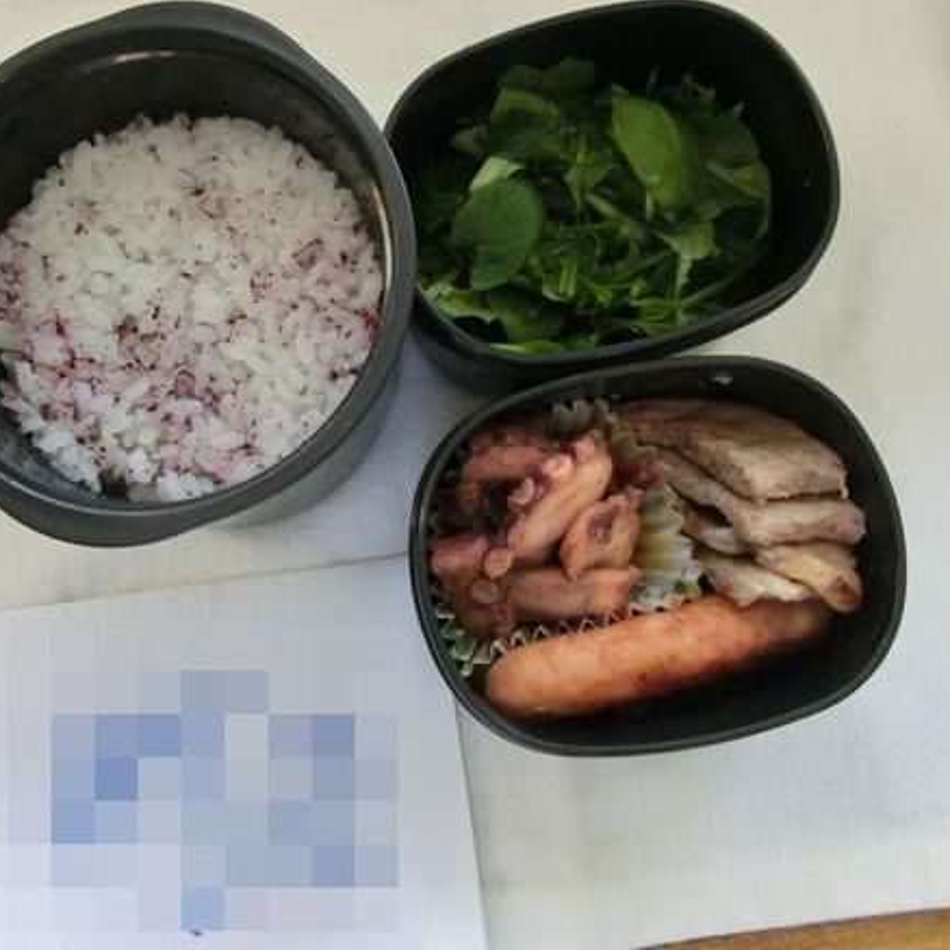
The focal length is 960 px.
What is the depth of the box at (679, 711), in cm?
26.6
